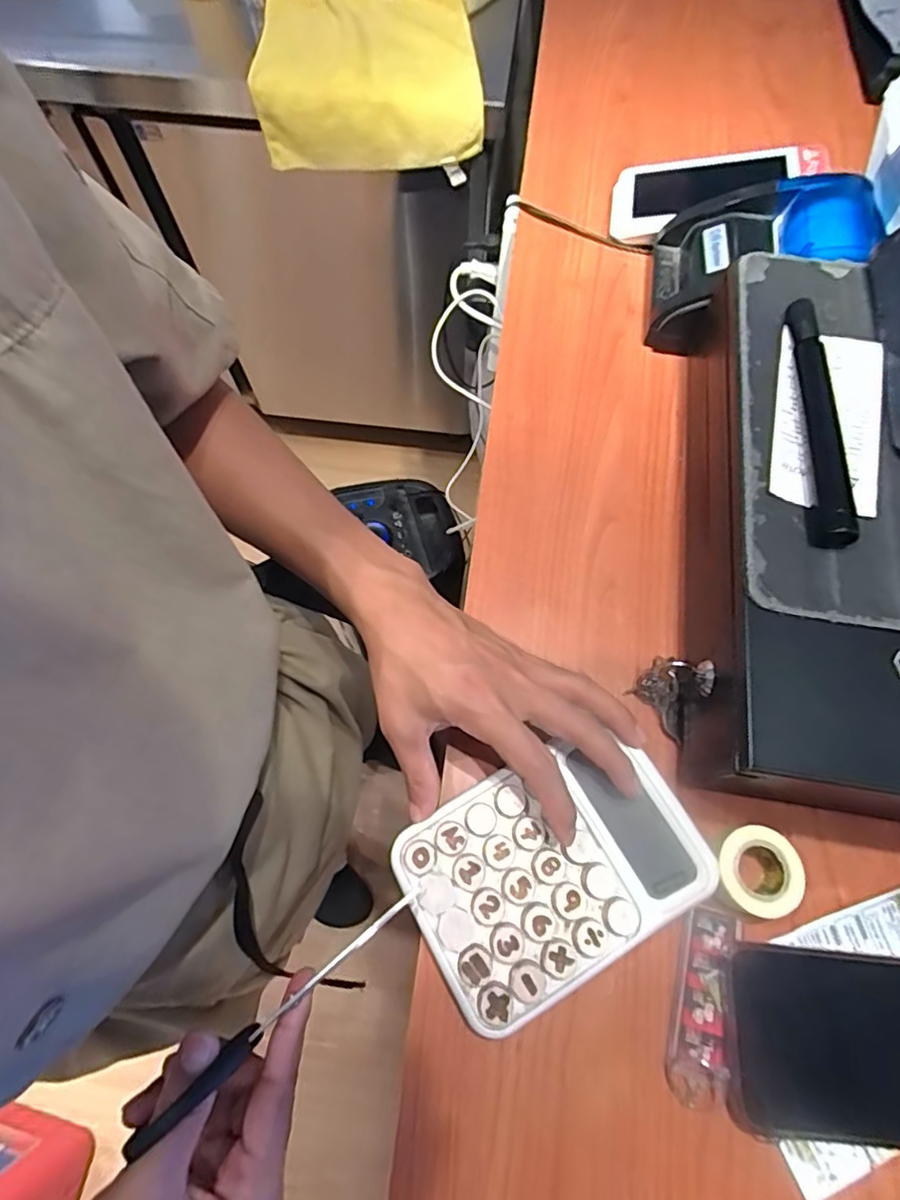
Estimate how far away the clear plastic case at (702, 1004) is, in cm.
30.4
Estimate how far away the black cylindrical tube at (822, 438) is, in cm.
31.8
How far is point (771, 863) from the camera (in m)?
0.304
